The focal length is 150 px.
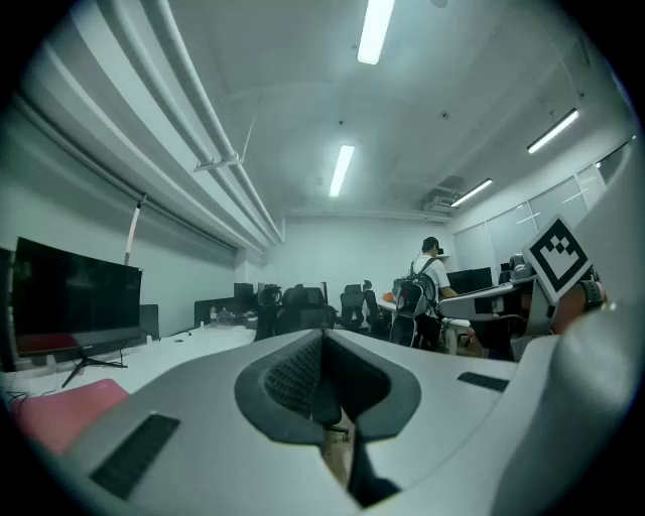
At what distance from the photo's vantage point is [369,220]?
3.67m

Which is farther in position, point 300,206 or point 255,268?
point 300,206

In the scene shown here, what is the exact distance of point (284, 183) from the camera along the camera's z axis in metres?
2.80

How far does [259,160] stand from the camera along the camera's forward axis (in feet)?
7.15

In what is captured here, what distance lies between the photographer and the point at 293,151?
210.8 cm

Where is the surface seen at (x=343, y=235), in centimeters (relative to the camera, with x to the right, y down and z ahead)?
(48.7, -48.6, 354.4)

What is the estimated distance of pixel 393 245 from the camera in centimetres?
354.7

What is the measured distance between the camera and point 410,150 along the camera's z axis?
6.934ft

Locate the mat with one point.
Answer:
(60,411)

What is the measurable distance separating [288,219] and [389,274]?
106.84 inches

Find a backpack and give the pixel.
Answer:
[424,291]

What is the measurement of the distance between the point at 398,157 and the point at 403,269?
244.3 centimetres

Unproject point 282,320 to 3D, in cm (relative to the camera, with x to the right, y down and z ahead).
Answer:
(-30.1, 49.5, 109.2)

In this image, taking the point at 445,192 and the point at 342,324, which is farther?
the point at 445,192

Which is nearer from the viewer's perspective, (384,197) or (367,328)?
(367,328)

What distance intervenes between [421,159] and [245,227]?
3339mm

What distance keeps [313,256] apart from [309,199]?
4.315 ft

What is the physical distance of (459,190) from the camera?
2983 mm

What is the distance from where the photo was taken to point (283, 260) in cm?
334.8
